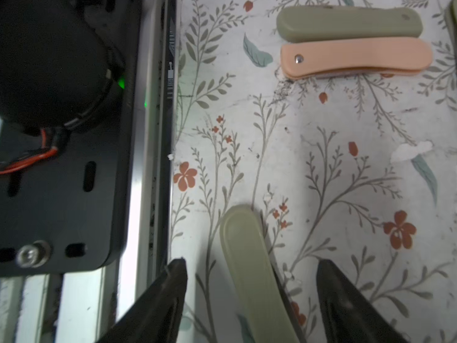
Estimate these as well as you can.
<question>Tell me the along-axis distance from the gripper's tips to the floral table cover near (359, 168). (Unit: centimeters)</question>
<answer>Approx. 4.9cm.</answer>
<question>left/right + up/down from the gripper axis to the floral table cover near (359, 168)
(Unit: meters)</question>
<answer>Move the gripper 0.066m right and 0.024m up.</answer>
